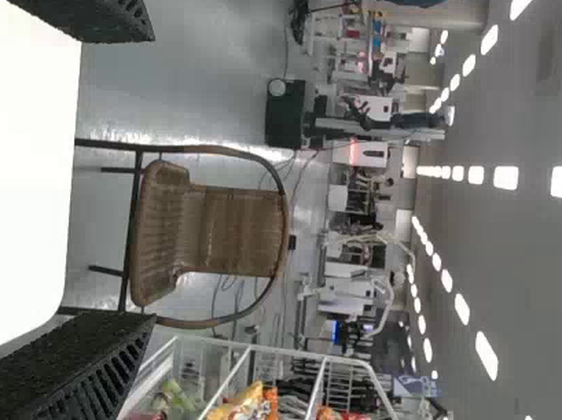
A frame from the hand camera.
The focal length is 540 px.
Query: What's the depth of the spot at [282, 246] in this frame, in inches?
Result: roughly 78.6 inches
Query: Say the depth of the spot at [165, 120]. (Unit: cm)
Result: roughly 264.8 centimeters
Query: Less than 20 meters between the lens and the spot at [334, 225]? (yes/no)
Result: yes
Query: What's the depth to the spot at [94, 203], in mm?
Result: roughly 2120 millimeters
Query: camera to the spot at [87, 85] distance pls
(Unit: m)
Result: roughly 1.981 meters
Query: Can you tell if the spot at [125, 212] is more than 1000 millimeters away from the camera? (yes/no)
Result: yes
